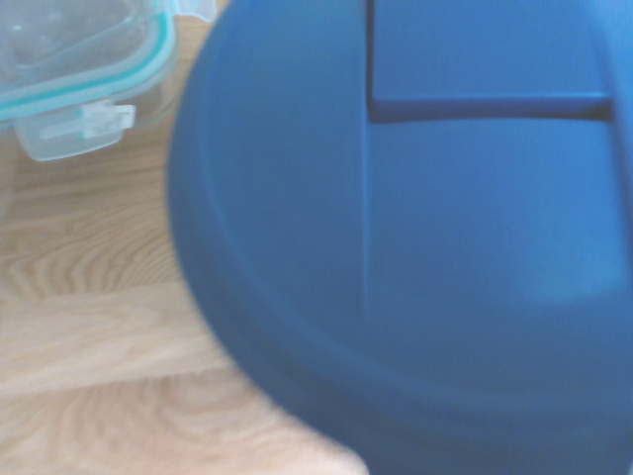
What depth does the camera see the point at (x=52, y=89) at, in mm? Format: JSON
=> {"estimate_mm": 315}
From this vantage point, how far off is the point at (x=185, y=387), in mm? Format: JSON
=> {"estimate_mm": 310}
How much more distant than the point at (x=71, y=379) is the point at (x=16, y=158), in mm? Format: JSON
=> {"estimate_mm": 55}
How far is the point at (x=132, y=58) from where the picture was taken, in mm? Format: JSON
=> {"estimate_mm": 332}
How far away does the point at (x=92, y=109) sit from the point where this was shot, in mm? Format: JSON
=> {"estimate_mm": 325}
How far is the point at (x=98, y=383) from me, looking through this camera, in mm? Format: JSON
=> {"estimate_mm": 312}
